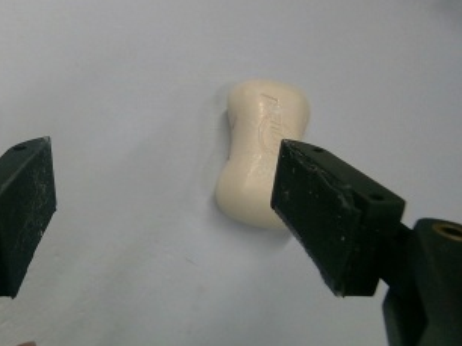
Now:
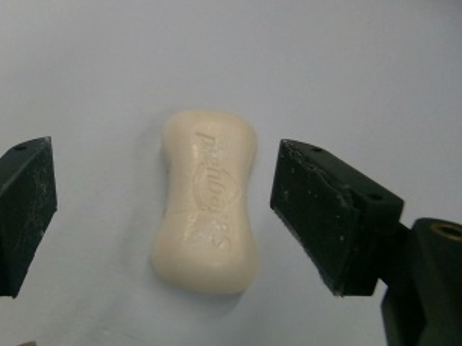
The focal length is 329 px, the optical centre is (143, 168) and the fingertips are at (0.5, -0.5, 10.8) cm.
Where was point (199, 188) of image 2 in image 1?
[263, 136]
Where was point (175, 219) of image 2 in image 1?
[242, 158]
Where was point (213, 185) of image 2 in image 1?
[275, 134]
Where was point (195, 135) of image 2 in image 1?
[261, 95]
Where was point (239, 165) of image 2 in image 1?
[297, 122]
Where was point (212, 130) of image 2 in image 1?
[275, 93]
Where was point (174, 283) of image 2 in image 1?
[233, 217]
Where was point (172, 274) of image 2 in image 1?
[233, 207]
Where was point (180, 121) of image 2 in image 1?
[247, 86]
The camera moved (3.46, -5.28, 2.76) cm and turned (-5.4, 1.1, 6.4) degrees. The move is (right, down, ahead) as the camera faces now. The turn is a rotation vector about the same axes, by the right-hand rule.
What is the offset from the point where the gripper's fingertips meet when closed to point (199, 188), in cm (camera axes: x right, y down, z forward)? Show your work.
In image 1: (263, 136)
Lens distortion: small
Without the rotation = (263, 136) rotated by (5.4, -1.1, -6.4) degrees = (252, 92)
Shift in y = 92 - 188 = -96 px
Pixels from centre = 92 - 168 = -76 px
Depth = (focal length × move down - pixels from centre × move ahead) / shift = (329 × (-5.28) - (-76) × 2.76) / (-96) = (-1737.12 - (-209.76)) / (-96) = -1527.36 / (-96) = 15.9 cm
Right of the camera = (x - centre x) × depth / focal length = (199 - 143) × 15.9 / 329 = 2.7 cm
Down from the camera = (y - centre y) × depth / focal length = (188 - 168) × 15.9 / 329 = 1.0 cm
From the fingertips = (right, down, depth) - fingertips = (2.7, 1.0, 15.9) - (0.5, -0.5, 10.8) = (2.2, 1.5, 5.1) cm
Between the fingers? no
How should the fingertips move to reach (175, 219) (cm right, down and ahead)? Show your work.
In image 1: (242, 158)
Lens distortion: small
Without the rotation = (242, 158) rotated by (5.4, -1.1, -6.4) degrees = (233, 116)
Shift in y = 116 - 219 = -103 px
Pixels from centre = 116 - 168 = -52 px
Depth = (focal length × move down - pixels from centre × move ahead) / shift = (329 × (-5.28) - (-52) × 2.76) / (-103) = (-1737.12 - (-143.52)) / (-103) = -1593.6 / (-103) = 15.5 cm
Right of the camera = (x - centre x) × depth / focal length = (175 - 143) × 15.5 / 329 = 1.5 cm
Down from the camera = (y - centre y) × depth / focal length = (219 - 168) × 15.5 / 329 = 2.4 cm
From the fingertips = (right, down, depth) - fingertips = (1.5, 2.4, 15.5) - (0.5, -0.5, 10.8) = (1.0, 2.9, 4.7) cm
Between the fingers? no
